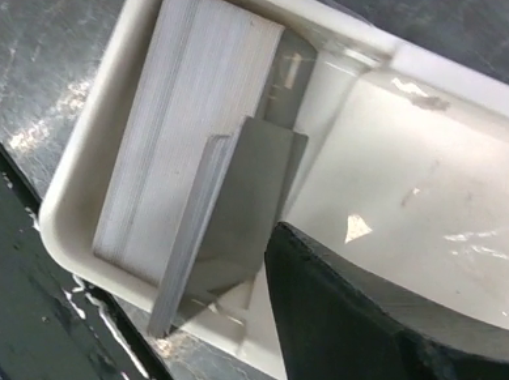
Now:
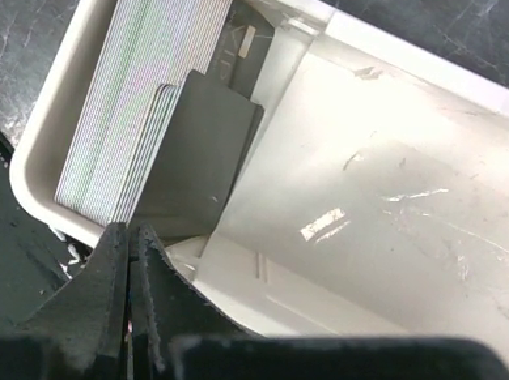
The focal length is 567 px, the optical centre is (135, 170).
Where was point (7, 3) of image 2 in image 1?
[15, 15]
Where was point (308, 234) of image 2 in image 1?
hidden
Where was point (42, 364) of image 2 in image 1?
on the gripper
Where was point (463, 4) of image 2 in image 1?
out of view
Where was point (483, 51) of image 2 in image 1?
out of view
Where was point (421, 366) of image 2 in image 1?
on the gripper
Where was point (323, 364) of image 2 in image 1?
on the gripper
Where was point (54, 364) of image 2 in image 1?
on the gripper
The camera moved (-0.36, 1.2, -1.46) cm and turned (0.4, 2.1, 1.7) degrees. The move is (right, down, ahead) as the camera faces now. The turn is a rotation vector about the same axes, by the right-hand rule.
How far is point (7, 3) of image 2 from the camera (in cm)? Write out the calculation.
Same point in image 1: (15, 15)
Lens distortion: small
Corrected for the turn = (15, 15) rotated by (-0.4, -2.1, -1.7) degrees = (-11, 22)
Disparity in y = 22 - 3 = 19 px
Pixels from centre = 22 - 170 = -148 px
Depth = (focal length · move down - pixels from centre · move ahead) / disparity = (567 · 1.2 - (-148) · (-1.46)) / 19 = (680.4 - 216.08) / 19 = 464.32 / 19 = 24.4 cm
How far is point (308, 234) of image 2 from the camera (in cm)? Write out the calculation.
Same point in image 1: hidden, so can't triangulate
Depth by eye ≈ 22.6 cm
